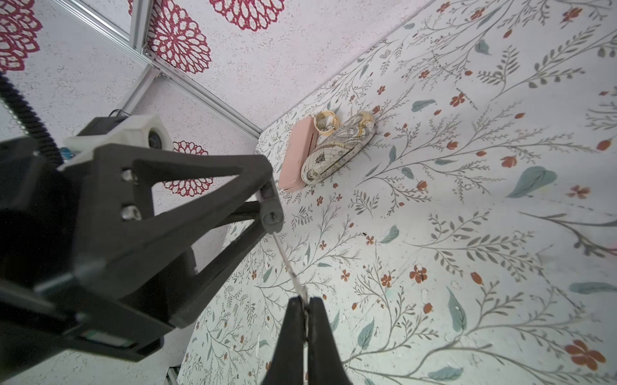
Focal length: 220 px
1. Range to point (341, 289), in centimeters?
around 27.8cm
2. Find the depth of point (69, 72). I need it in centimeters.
around 54.1cm
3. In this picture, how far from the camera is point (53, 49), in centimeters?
around 52.9cm
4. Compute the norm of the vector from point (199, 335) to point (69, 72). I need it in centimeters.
around 69.2cm
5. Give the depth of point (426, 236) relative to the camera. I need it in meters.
around 0.228m
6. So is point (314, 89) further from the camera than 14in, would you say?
yep
